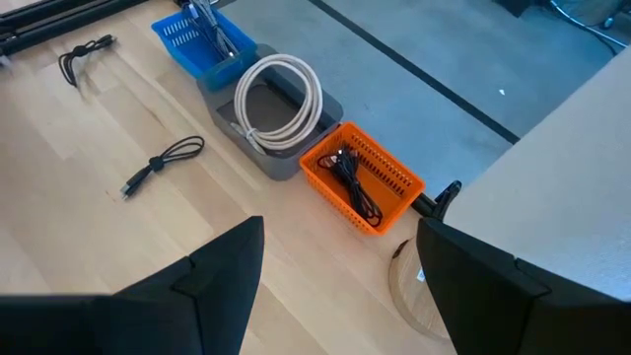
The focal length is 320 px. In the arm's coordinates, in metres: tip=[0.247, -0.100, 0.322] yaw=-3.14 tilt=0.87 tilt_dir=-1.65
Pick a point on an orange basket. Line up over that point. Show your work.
Orange basket: at (390, 182)
Going straight down, the gripper lands at: (296, 319)
Error right in the picture: about 0.140 m
Error up in the picture: about 0.196 m
Picture right, in the arm's axes = (cos(yaw), sin(yaw)) = (cos(-3.14), sin(-3.14)) = (-1.000, -0.002)
Picture up, in the arm's axes = (-sin(yaw), cos(yaw)) = (0.002, -1.000)
Move = error right * picture right + error up * picture up = 0.140 * (-1.000, -0.002) + 0.196 * (0.002, -1.000) = (-0.140, -0.196) m
Target = tip + move = (0.247, -0.100) + (-0.140, -0.196) = (0.107, -0.296) m
Length of the move = sqrt((-0.140)^2 + (-0.196)^2) = 0.241 m
Lined up to begin with (within 0.02 m)? 0.241 >= 0.02, so no
